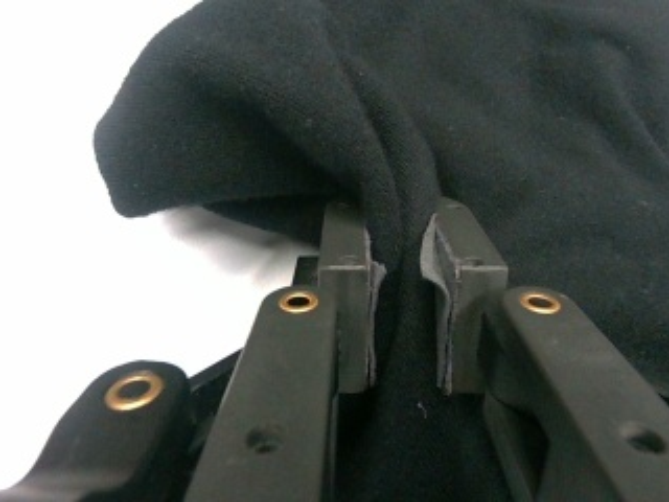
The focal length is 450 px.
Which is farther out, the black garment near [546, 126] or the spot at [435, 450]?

The more distant is the black garment near [546, 126].

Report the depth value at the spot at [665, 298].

10.4 centimetres or so.

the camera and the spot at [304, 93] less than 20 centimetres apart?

Yes.

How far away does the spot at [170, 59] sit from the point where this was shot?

Around 9.7 centimetres.

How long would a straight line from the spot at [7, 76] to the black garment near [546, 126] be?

My estimate is 18.5 centimetres.

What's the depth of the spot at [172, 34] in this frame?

10.1 centimetres.

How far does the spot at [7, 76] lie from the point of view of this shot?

Close to 16.2 centimetres.

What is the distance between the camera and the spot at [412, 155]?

That's 10.6 centimetres.

